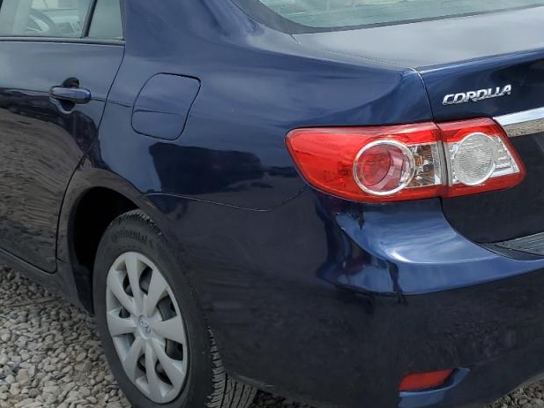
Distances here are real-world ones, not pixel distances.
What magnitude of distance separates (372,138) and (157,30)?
0.88 metres

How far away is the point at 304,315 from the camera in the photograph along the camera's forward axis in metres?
2.16

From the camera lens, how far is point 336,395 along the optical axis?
2.19m

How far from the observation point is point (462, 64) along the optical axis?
2.08m

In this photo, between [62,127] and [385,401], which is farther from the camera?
[62,127]

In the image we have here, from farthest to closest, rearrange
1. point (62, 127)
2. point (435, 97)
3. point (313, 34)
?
1. point (62, 127)
2. point (313, 34)
3. point (435, 97)

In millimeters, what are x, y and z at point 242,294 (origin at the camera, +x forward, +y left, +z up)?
(2277, 73, -227)

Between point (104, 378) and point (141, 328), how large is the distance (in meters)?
0.57

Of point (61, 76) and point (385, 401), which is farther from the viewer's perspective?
point (61, 76)

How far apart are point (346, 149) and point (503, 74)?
42cm

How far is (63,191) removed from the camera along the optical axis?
114 inches

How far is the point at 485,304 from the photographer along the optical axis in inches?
82.0

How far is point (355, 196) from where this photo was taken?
6.69 ft

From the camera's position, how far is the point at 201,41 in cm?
246

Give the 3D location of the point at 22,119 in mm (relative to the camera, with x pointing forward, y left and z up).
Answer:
(3059, 843, 285)

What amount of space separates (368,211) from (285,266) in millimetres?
252

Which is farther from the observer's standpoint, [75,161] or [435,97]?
[75,161]

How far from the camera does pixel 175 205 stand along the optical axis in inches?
94.4

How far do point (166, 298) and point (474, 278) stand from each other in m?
0.96

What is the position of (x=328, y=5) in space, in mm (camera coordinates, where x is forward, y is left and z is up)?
(2616, -163, 573)

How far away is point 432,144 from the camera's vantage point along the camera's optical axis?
2.04 meters

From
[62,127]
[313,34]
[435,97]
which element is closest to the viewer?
[435,97]

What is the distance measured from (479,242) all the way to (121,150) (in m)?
1.04
